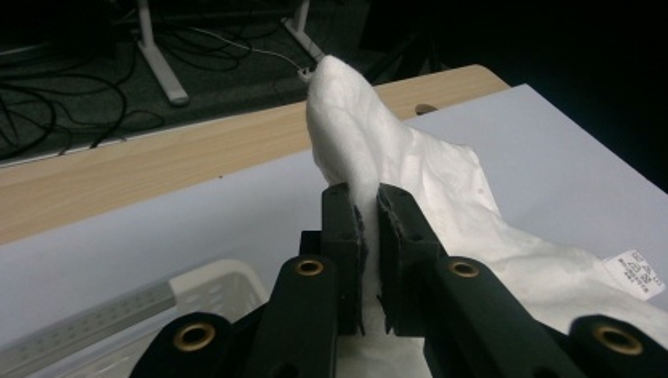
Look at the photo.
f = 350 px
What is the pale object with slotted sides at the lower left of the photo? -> It is a plastic basket.
What depth does the camera see the small printed label @ (635, 276) at? A rough figure will do. -> 16 inches
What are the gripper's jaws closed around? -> White fabric
how far away is pixel (431, 244) from the camera in this shot
A rough figure will do. -> 3 inches
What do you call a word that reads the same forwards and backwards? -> A palindrome
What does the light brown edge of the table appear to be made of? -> Wood or wood laminate
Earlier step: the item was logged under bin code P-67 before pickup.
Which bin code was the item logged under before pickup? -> P-67
From the small printed label @ (635, 276), how far is pixel (255, 92)? A rough figure will do. -> 54 inches
